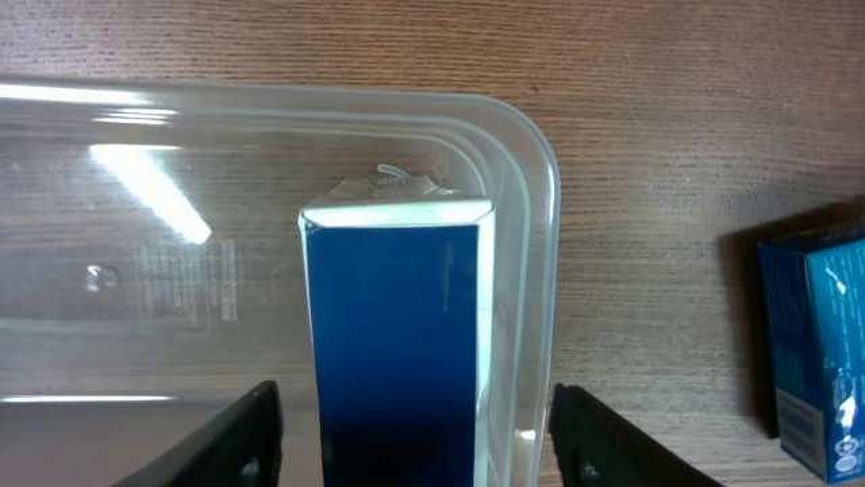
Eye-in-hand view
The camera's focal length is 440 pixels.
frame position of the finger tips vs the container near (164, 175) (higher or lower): lower
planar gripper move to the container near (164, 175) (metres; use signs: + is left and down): (0.109, -0.022)
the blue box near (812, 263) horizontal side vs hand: right
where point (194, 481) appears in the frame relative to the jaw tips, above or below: below
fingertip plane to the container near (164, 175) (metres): 0.101
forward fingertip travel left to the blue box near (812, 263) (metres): 0.084
